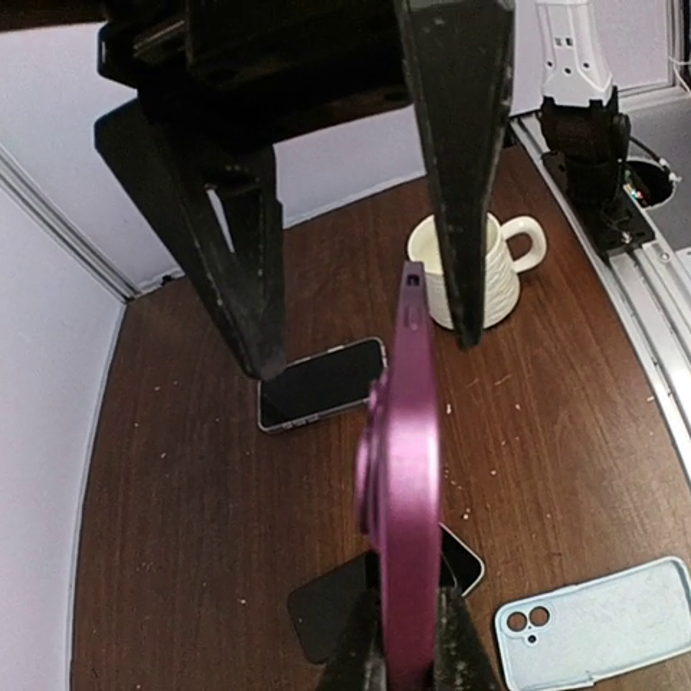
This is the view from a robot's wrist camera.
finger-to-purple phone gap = 2 in
